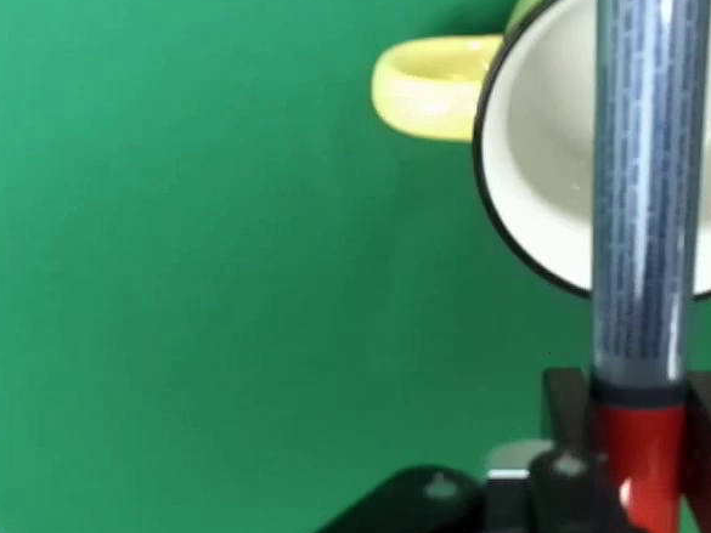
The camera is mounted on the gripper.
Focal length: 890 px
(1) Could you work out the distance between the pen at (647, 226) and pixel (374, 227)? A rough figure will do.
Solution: About 21 centimeters.
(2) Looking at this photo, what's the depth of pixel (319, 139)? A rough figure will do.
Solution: About 34 centimeters.
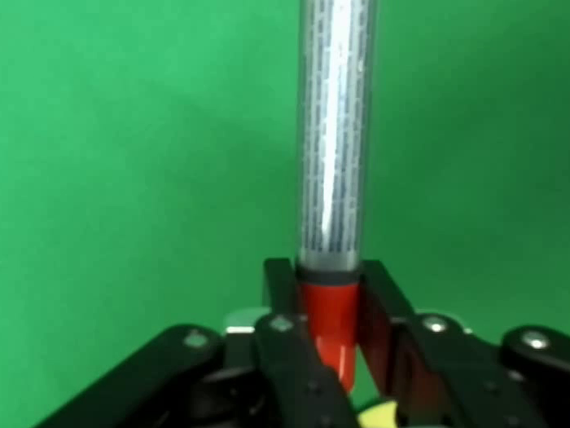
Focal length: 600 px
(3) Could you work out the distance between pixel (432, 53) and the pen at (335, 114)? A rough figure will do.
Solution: About 13 centimeters.
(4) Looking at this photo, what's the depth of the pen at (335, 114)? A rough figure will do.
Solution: About 15 centimeters.
